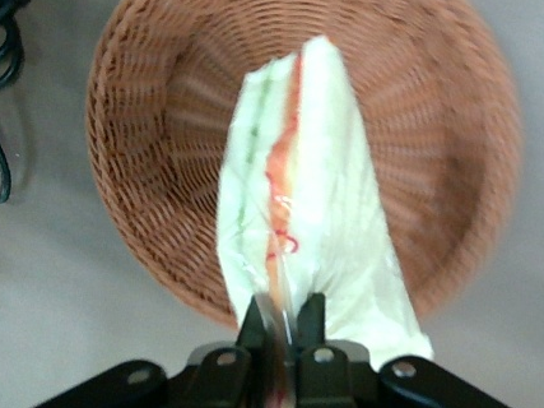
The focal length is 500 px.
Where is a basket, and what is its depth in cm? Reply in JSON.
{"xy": [432, 97], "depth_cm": 34.3}
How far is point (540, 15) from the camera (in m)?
0.331
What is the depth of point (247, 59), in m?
0.357
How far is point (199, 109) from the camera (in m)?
0.373
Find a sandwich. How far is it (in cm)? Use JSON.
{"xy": [305, 212], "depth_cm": 16.2}
